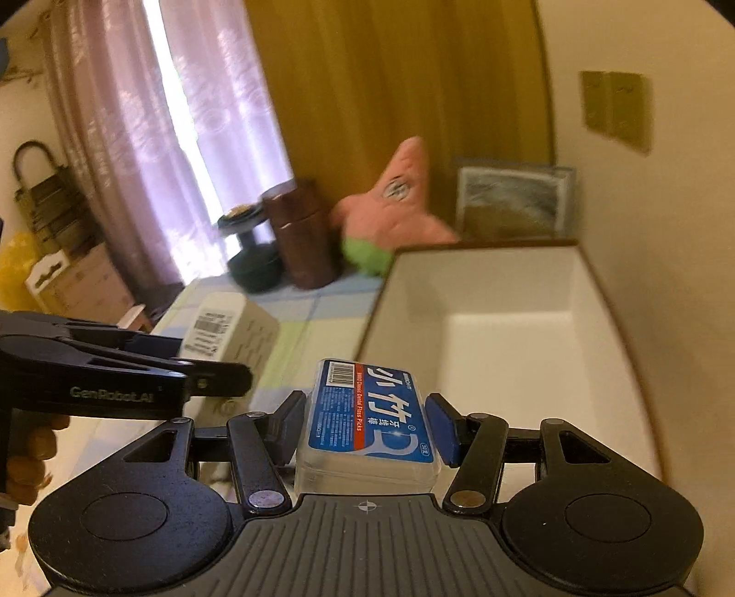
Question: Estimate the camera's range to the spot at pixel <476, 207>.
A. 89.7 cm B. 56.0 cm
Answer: B. 56.0 cm

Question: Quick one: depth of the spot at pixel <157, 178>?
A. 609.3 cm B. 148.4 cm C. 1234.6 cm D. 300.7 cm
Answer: B. 148.4 cm

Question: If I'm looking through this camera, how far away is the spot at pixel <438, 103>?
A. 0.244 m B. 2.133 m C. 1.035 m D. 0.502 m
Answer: D. 0.502 m

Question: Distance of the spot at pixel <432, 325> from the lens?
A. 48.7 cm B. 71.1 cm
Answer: A. 48.7 cm

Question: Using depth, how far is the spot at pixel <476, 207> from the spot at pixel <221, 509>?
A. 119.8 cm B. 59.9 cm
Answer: B. 59.9 cm

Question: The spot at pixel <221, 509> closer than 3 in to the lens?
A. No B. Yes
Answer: B. Yes

